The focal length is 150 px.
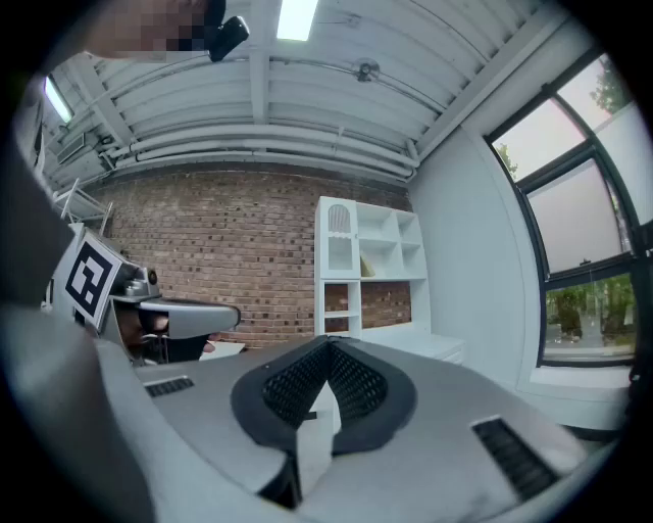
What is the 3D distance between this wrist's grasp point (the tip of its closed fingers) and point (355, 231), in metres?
1.131

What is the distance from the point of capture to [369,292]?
1453 millimetres

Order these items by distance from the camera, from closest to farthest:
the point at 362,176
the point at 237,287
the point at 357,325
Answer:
the point at 357,325
the point at 237,287
the point at 362,176

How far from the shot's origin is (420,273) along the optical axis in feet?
4.362

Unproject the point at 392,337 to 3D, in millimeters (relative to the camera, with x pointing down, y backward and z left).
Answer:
(652, -1145, -536)

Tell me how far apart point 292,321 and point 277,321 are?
0.128m

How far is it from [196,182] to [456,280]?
2813mm

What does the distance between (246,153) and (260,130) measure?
0.332 m

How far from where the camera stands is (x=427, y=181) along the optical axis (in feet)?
5.118

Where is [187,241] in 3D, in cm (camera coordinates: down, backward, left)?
(-16.3, -112.7, 129.6)

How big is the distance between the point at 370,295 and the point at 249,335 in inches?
45.26

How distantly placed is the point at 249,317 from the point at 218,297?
0.311 meters

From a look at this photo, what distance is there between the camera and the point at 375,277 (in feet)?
3.845

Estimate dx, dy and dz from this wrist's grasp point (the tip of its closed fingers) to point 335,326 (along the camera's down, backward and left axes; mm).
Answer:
(540, -1187, -73)

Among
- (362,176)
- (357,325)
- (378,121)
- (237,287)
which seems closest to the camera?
(357,325)

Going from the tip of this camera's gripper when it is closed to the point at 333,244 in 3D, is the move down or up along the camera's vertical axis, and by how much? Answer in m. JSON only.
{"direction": "up", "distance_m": 0.160}

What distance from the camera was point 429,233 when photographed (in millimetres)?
1561

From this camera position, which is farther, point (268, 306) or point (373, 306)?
point (373, 306)

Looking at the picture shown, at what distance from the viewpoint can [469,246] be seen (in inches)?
42.81

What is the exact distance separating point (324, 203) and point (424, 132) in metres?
1.632

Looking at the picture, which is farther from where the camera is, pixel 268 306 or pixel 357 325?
pixel 268 306

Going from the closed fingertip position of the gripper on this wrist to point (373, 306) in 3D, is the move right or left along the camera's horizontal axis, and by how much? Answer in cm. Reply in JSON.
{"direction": "right", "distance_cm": 45.7}

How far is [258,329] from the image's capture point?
114.7 centimetres

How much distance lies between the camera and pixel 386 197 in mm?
1787

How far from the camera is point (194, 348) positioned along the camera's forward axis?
0.392 ft

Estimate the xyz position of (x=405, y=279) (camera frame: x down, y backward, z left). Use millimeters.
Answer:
(173, -1235, -669)

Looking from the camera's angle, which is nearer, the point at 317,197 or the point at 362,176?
the point at 317,197
